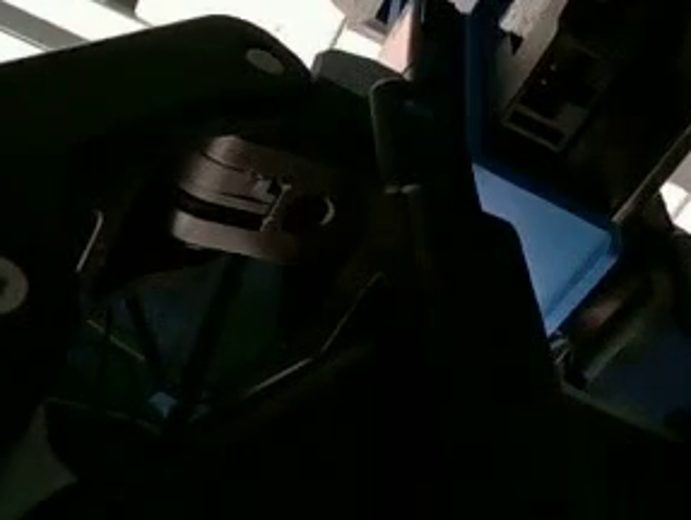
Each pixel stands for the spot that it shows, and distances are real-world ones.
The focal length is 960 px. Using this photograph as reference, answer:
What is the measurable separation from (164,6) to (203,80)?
0.183 metres

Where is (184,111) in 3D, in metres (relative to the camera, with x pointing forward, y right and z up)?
(0.097, -0.016, 0.015)

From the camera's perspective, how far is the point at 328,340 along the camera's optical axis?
0.091 meters

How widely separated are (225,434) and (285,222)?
38 millimetres

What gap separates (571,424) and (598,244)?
51 millimetres

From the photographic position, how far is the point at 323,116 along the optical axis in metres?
0.112

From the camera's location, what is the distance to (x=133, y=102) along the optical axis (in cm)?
9.5

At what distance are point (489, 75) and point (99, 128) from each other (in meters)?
0.064

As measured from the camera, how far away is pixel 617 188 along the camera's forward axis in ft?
0.411

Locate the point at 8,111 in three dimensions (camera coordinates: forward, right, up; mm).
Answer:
(88, -31, 14)

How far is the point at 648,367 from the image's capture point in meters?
0.115

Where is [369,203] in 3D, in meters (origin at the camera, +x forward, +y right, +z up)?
(0.107, 0.003, 0.006)

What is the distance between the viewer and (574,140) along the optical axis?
0.129m

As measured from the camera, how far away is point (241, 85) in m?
0.103

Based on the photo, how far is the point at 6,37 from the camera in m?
0.285

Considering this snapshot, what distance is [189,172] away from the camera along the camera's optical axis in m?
0.105
